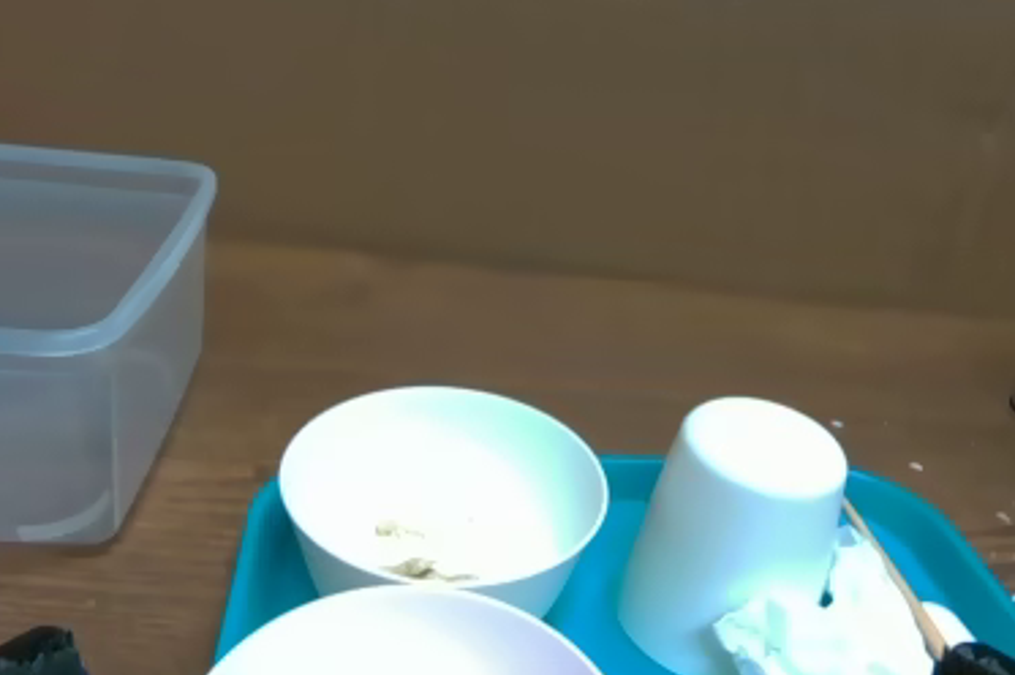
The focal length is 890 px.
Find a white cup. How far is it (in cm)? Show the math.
Pixel: (736, 542)
Edge pixels: (649, 511), (826, 575)
Span in the image = sqrt((826 - 649)**2 + (575 - 511)**2) = 188 px
Actual span ~ 6.1 cm
Distance from the camera = focal length * actual span / span in the image = 890 * 6.1 / 188 = 28.9 cm
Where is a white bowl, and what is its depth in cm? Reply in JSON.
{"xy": [404, 673], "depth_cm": 25.6}
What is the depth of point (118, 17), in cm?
53.8
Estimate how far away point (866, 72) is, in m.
0.565
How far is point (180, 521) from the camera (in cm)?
35.8
